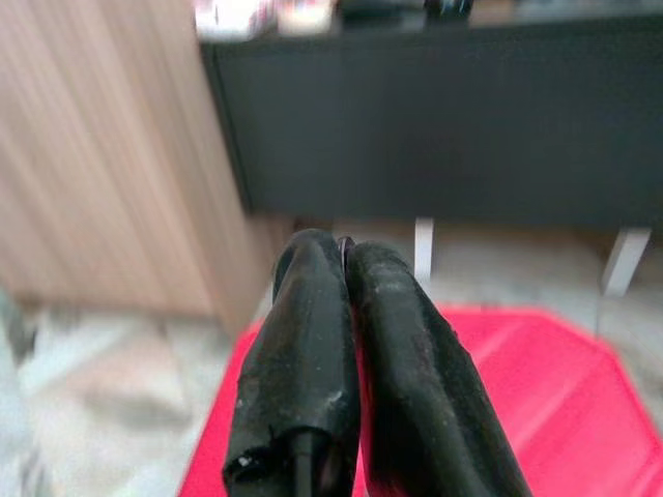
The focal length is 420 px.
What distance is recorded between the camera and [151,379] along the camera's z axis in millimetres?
840

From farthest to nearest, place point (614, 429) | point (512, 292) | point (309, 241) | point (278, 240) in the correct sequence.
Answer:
1. point (278, 240)
2. point (512, 292)
3. point (614, 429)
4. point (309, 241)

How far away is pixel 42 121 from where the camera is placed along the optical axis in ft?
2.142

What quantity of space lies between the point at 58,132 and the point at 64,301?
17.86 inches

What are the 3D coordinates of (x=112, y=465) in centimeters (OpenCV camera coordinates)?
(-36.5, 37.9, 71.3)

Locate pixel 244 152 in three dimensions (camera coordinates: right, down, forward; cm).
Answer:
(-15.6, -17.2, 79.7)

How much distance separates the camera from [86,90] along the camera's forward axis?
0.599 m

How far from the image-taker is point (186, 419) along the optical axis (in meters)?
0.762

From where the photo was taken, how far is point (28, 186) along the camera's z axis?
2.467 ft

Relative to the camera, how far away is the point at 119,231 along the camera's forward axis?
2.502 ft

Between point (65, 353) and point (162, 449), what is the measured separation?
14.46 inches

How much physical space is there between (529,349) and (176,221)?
1.950 feet

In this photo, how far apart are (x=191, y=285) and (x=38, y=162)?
328 mm

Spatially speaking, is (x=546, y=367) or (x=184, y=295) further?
(x=184, y=295)

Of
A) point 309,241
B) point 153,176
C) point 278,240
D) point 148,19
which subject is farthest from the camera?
point 278,240

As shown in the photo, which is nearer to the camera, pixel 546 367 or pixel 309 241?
pixel 309 241

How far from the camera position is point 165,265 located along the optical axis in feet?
2.582

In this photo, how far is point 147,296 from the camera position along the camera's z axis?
859 millimetres

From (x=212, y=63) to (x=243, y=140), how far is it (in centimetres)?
14.0

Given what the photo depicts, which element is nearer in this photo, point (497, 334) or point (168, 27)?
point (497, 334)

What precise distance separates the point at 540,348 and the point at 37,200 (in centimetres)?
84.3

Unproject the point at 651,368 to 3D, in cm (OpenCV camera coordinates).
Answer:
(58.6, 22.6, 75.0)

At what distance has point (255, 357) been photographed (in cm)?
6.1
